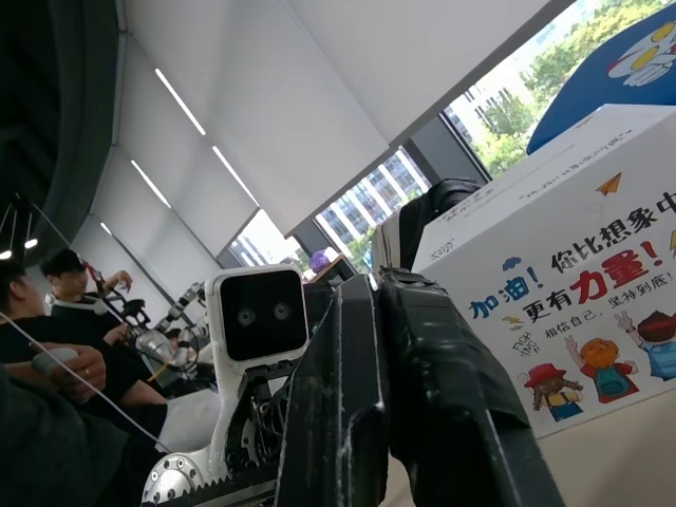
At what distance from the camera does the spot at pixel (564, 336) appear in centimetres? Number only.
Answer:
24.6
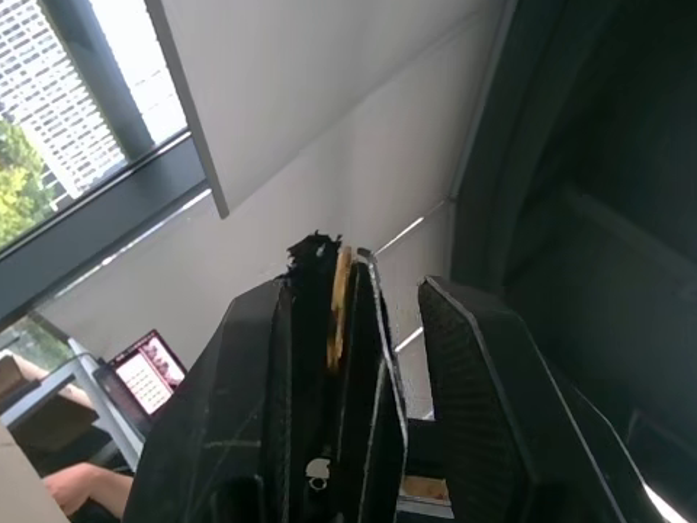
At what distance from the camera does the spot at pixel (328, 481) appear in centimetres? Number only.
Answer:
10.6
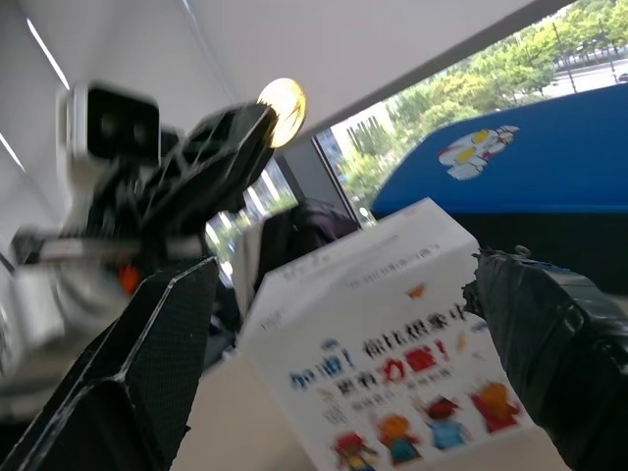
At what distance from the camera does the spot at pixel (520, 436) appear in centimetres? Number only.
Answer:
24.5
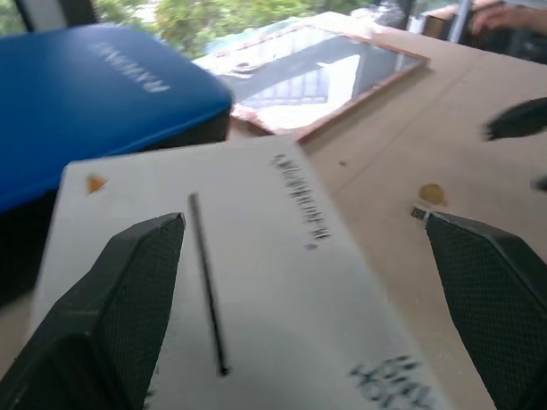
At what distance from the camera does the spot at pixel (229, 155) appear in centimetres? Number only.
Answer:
18.1
